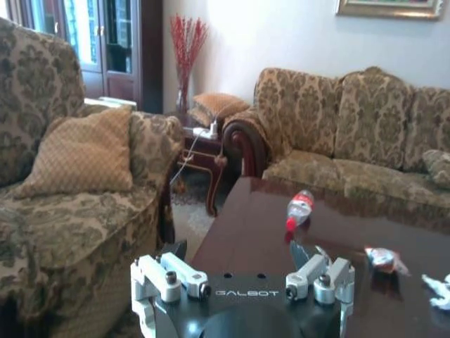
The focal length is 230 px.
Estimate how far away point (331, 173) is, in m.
1.563
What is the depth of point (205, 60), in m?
2.474
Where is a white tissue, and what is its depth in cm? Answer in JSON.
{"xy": [438, 286], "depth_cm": 61.1}
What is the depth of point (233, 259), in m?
0.636
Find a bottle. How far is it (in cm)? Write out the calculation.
Position in the image: (300, 205)
Opposite edges: (289, 203), (307, 217)
Apparent size = √((307 − 289)² + (217 − 203)²) = 23 px
Real size ≈ 8.0 cm
Depth = focal length × real size / apparent size = 230 × 8.0 / 23 = 80.0 cm
